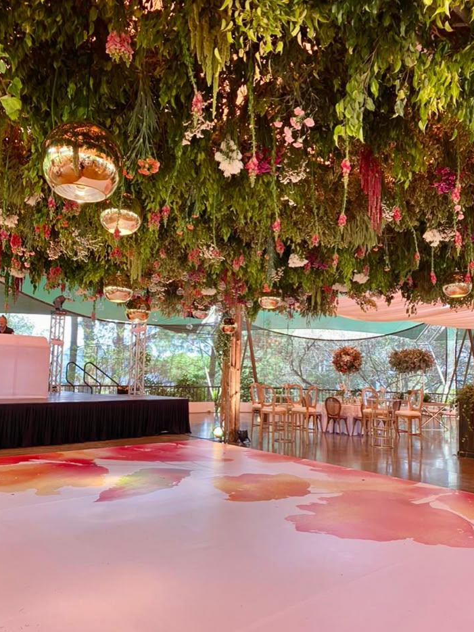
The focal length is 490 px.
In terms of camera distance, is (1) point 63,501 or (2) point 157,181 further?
(1) point 63,501

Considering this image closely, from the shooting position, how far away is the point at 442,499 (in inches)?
201

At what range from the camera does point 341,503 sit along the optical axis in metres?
4.79

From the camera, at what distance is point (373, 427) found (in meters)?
9.37

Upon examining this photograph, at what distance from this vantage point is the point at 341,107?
2520mm

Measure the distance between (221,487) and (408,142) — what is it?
12.9 ft

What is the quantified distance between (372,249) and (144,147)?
3.67 meters

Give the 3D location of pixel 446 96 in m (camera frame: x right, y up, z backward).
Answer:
(1.06, 1.11, -2.49)

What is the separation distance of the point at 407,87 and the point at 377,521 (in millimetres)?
3399

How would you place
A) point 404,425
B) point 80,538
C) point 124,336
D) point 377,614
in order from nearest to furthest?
point 377,614 < point 80,538 < point 404,425 < point 124,336

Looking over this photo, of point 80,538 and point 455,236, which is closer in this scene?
point 80,538

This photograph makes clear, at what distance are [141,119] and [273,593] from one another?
3.04 m

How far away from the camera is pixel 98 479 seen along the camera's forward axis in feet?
18.7

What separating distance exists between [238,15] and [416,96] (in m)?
1.09

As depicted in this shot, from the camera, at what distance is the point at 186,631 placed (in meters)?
2.37

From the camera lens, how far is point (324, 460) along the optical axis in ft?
23.9

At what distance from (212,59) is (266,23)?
322 millimetres

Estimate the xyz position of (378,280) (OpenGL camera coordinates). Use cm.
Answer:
(201, 51, -695)

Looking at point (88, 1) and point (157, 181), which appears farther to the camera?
point (157, 181)

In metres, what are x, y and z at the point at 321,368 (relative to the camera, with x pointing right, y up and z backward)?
(3.12, -1.95, -18.06)

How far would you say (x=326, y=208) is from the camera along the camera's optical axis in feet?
15.4

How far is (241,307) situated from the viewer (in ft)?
31.5

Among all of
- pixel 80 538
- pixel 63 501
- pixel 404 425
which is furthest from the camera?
pixel 404 425
